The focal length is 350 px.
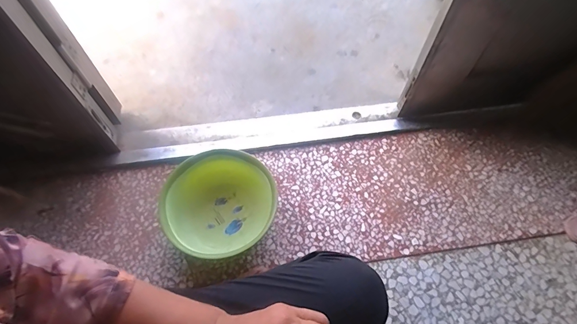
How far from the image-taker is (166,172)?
91.7 cm

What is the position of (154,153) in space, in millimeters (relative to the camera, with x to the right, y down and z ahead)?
(-363, -23, 939)

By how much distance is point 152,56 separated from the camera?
1159mm

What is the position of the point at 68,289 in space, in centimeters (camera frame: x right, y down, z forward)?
(-19.7, 11.5, 31.0)

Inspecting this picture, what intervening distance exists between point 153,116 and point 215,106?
0.187 metres

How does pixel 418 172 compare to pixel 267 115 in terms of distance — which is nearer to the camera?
pixel 418 172

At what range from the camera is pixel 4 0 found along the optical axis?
0.595 m

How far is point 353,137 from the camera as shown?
0.983 meters

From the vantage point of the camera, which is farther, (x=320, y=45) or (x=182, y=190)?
(x=320, y=45)

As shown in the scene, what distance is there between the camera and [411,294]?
779 millimetres

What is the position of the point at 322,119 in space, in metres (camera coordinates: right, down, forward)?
(0.100, -0.125, 1.013)

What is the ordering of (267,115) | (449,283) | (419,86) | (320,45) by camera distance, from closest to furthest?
(449,283) → (419,86) → (267,115) → (320,45)

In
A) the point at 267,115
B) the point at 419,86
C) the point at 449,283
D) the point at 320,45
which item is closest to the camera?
the point at 449,283

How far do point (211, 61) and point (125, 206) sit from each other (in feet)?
1.750

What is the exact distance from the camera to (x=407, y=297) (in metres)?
0.778

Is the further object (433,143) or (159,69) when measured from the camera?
(159,69)

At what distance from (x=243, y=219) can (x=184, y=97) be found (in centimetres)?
44.4

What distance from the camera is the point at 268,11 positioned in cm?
125.8

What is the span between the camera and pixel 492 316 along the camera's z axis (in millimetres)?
755

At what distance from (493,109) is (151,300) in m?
1.048

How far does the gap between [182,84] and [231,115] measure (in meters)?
0.199

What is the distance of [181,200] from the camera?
34.12 inches

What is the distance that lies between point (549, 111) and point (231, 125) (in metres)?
0.907
